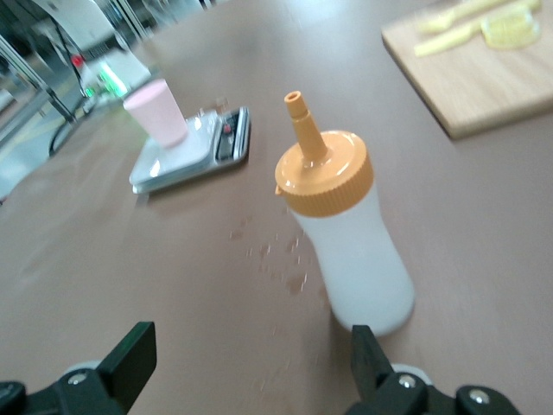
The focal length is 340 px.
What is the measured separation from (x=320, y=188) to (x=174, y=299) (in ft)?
0.896

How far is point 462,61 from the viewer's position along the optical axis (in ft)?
1.462

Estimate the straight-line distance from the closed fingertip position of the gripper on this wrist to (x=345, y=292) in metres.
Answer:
0.088

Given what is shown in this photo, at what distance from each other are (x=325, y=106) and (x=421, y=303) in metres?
0.356

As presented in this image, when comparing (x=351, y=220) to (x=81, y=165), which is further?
(x=81, y=165)

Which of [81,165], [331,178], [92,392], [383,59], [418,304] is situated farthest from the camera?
[81,165]

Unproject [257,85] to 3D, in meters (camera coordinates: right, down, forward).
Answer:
(-0.045, -0.254, 0.684)

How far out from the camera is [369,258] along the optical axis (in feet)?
0.672

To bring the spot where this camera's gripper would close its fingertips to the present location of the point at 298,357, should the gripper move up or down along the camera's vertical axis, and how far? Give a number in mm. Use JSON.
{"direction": "down", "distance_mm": 64}

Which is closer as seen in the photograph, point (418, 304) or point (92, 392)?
point (92, 392)

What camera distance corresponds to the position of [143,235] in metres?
0.478

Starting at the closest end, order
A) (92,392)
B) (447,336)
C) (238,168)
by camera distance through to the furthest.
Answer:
(92,392), (447,336), (238,168)

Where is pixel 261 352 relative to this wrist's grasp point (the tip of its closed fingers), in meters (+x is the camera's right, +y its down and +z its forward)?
(-0.005, 0.066, 0.130)

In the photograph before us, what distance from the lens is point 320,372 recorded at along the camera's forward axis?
0.264 metres

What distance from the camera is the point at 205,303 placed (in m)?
0.354

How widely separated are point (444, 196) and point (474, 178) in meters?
0.036

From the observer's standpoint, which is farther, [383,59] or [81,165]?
[81,165]

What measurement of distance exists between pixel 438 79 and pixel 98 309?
0.528 meters

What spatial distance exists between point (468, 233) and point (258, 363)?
21.8 cm

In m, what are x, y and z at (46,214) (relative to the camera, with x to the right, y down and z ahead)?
(-0.452, 0.011, 0.644)

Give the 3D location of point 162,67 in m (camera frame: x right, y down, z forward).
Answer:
(-0.371, -0.449, 1.056)

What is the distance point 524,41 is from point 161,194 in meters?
0.543

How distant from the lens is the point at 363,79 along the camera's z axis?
54.5 cm

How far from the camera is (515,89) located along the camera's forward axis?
372 mm

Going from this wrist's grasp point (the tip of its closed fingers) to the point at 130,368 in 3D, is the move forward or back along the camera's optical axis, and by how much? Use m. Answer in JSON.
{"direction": "back", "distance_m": 0.039}

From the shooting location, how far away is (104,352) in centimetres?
35.9

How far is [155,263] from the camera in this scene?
1.402ft
